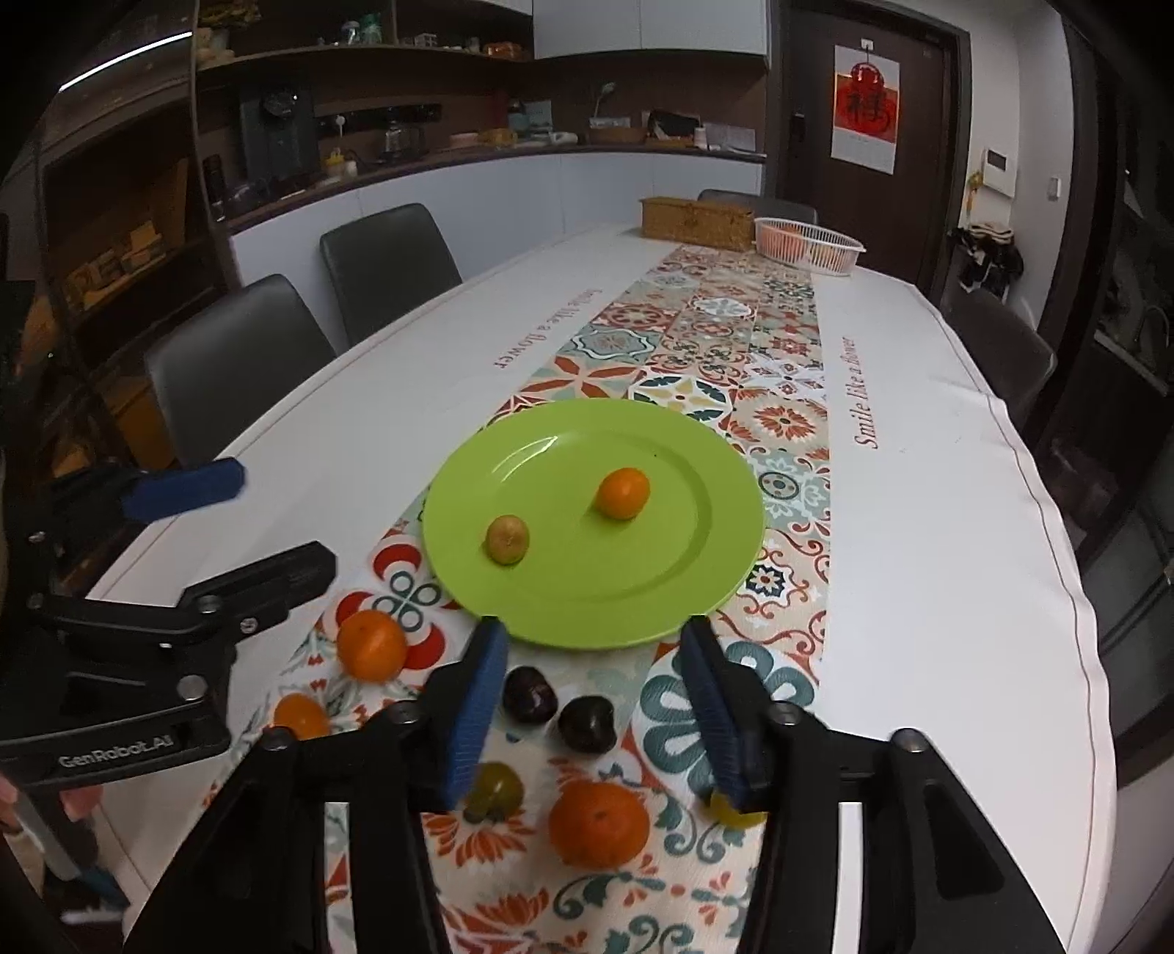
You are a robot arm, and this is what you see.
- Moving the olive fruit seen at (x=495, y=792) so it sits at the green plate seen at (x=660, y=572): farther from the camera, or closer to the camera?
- Farther.
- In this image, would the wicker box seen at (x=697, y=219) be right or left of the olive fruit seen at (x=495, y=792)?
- Right.
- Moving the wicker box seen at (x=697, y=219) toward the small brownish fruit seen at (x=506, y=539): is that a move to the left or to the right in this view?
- Left.
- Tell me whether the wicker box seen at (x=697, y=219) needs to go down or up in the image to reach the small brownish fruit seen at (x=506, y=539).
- Down.
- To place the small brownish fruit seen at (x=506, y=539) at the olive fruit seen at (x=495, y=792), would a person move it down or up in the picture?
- Down.
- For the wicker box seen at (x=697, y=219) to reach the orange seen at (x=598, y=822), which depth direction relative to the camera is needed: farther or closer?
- Closer.
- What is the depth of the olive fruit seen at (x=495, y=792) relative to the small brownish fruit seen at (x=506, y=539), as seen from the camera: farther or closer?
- Closer.
